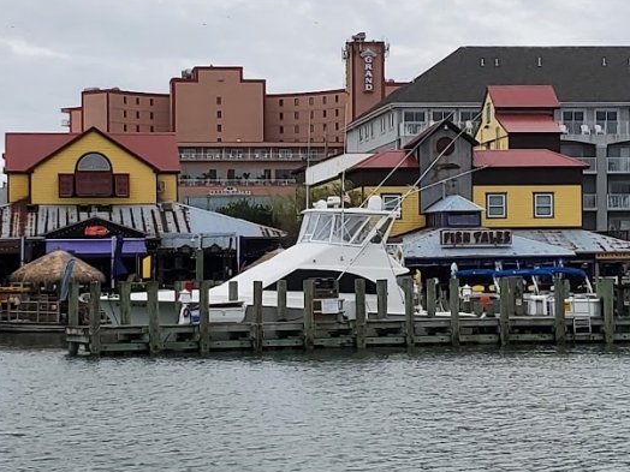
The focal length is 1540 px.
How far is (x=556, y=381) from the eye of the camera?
38.9m

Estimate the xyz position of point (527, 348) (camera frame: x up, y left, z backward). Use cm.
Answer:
(-343, -644, -4656)

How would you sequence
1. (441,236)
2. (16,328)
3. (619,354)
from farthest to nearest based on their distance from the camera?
(441,236) > (16,328) > (619,354)

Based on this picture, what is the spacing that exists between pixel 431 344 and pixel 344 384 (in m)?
8.93

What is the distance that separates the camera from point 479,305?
52.8 m

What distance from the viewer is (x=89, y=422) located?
103 ft

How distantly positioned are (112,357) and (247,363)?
15.2 ft

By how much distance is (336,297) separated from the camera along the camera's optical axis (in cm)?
4598

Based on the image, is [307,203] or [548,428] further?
[307,203]

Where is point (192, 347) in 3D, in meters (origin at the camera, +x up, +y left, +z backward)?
(-3.21, 3.50, -44.11)

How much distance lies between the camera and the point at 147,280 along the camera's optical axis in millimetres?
72136

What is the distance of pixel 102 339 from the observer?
4417 cm

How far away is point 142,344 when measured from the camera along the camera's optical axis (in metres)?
44.4

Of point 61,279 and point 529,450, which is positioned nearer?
point 529,450

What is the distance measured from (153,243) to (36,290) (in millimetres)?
13000

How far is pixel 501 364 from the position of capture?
42.8 metres

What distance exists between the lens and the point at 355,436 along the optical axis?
2924cm

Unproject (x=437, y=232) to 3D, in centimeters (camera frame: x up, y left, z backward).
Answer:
(17, -562, -7076)

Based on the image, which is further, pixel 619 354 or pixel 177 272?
pixel 177 272

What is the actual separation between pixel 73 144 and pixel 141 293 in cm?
2630

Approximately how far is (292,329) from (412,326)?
3605 mm

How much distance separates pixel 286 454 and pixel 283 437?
207 centimetres

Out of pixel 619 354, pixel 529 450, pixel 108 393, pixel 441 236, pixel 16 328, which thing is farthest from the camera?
pixel 441 236
